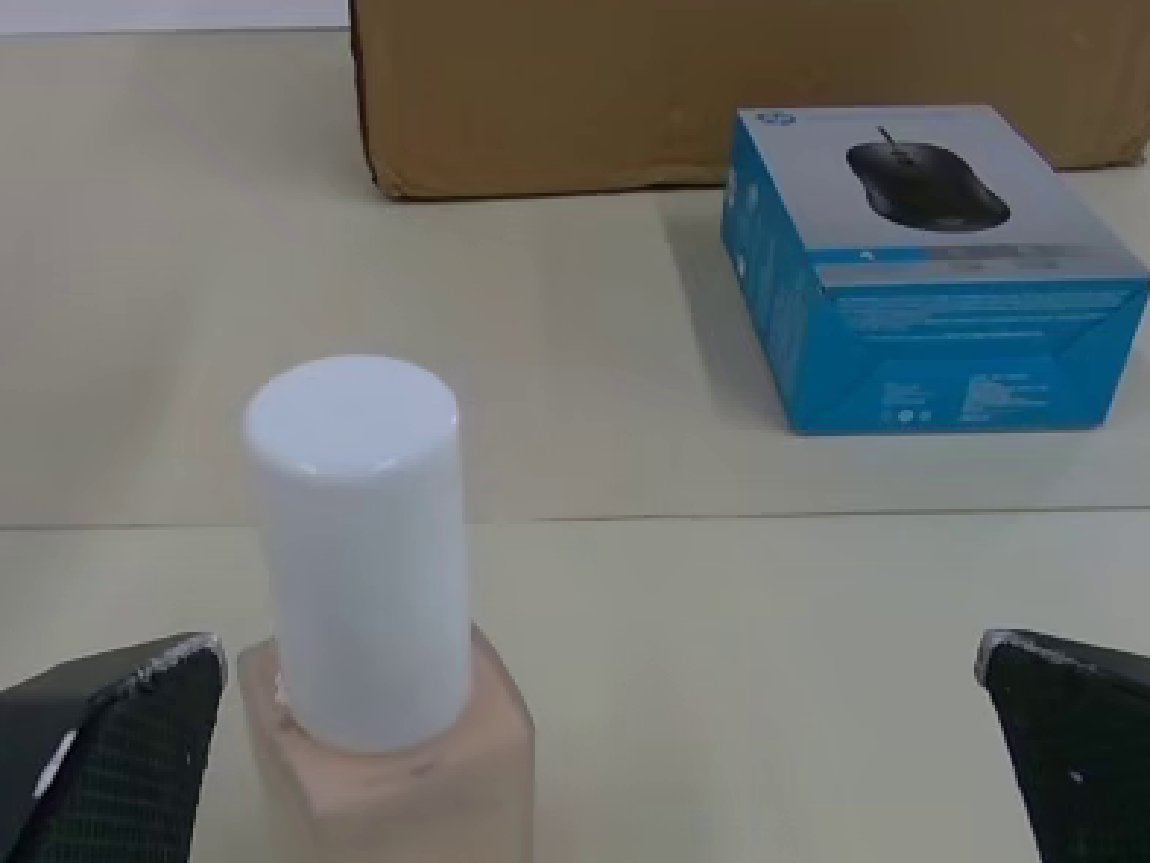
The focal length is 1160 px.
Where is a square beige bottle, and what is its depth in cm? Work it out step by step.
Position in the image: (390, 718)
Edges: (250, 722), (504, 665)
Size in pixels = √((504 - 250)² + (722 - 665)²) = 260 px
Real size ≈ 3.4 cm
Distance = focal length × real size / size in pixels = 1160 × 3.4 / 260 = 15.2 cm
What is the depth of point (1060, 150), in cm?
42.2
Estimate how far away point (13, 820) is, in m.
0.065
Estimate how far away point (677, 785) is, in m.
0.214
